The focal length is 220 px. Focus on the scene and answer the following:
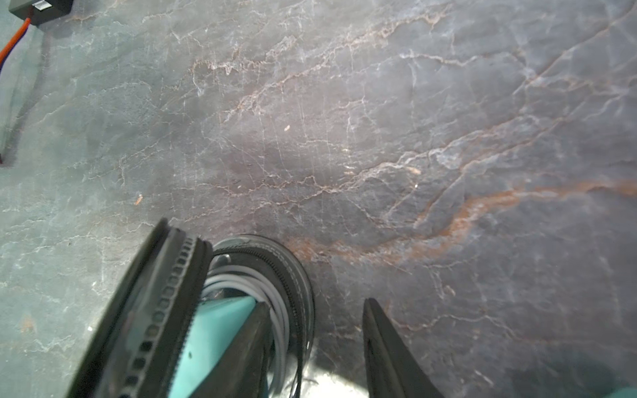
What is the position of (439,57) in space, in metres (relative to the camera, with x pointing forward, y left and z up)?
(0.111, -0.063, 0.063)

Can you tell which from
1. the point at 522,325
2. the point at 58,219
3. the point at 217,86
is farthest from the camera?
the point at 58,219

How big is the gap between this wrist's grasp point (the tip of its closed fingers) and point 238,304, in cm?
3.3

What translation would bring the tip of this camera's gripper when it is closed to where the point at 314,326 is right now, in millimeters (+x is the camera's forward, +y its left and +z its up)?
(16, 0, -11)

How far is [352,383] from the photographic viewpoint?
10.2 cm

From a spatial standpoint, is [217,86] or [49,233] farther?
[49,233]

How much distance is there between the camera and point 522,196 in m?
0.09

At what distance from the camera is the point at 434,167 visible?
105mm

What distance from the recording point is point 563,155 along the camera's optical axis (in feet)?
0.30

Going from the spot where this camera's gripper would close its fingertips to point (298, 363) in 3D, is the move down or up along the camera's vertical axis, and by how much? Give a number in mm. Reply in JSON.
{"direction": "down", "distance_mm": 20}

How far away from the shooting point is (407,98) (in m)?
0.11

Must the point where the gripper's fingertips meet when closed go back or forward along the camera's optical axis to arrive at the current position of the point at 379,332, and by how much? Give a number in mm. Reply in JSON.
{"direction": "back", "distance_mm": 21}

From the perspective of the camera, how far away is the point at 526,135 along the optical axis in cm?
9.6

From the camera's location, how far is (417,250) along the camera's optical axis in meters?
0.10

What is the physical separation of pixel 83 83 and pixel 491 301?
1.097 feet

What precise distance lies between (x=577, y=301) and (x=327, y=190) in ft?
0.35

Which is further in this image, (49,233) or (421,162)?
(49,233)

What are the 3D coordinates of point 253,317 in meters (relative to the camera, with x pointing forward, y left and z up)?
(0.082, 0.022, -0.043)

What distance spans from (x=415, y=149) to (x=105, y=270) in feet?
0.72

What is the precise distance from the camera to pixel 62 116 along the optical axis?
206mm

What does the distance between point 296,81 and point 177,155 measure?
0.313 ft

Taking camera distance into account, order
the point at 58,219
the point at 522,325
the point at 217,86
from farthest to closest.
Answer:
the point at 58,219, the point at 217,86, the point at 522,325

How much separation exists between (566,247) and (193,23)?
0.823ft

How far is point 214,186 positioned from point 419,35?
14.1 cm

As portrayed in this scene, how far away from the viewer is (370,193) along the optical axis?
112mm

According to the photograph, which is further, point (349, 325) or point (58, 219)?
point (58, 219)

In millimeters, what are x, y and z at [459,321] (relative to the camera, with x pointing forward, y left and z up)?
(94, -61, -50)
